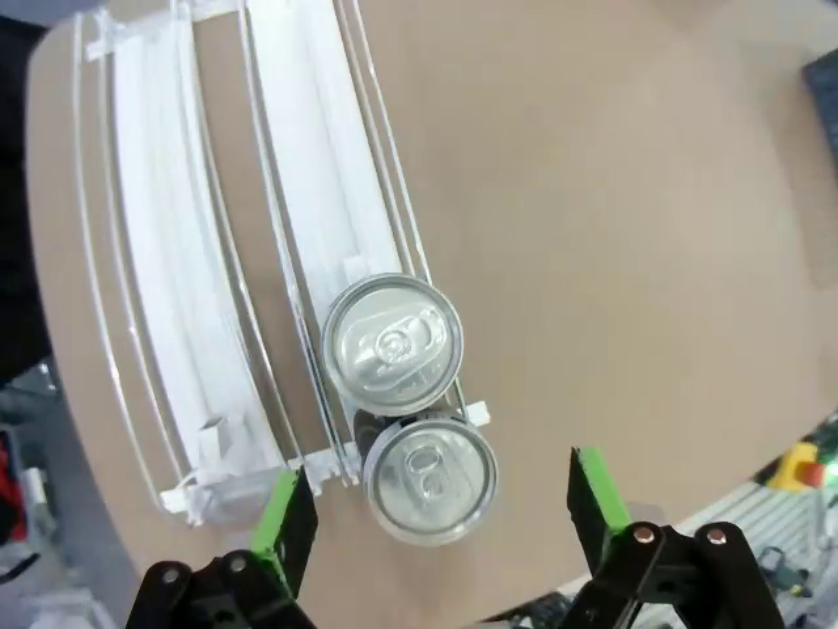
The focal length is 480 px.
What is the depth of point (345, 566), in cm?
32.6
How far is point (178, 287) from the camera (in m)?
0.298
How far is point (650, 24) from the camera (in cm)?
37.0
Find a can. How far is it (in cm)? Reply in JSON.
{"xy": [390, 330], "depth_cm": 18.3}
